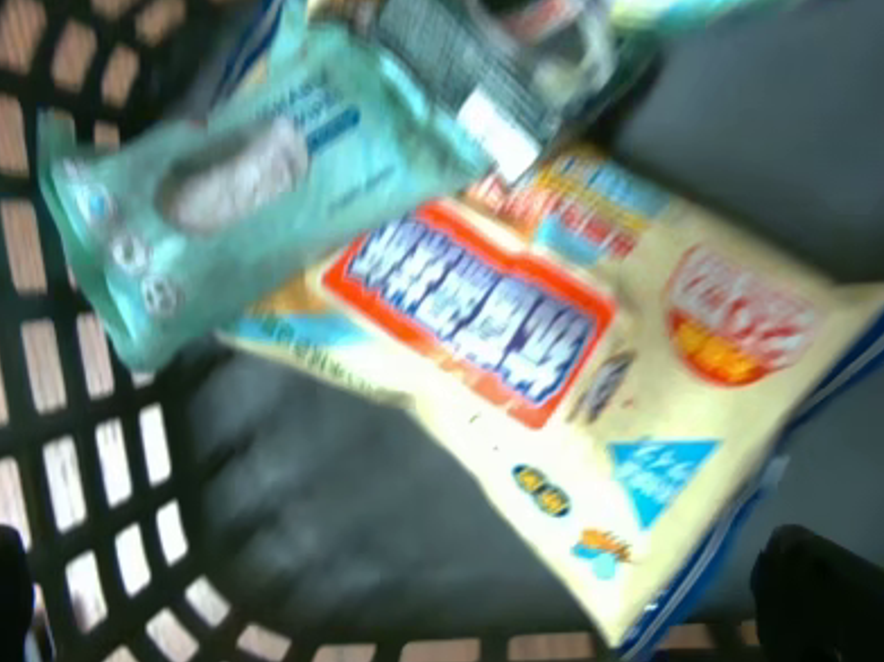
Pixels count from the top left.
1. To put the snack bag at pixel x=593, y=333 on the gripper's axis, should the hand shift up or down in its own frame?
down
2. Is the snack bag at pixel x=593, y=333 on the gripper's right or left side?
right
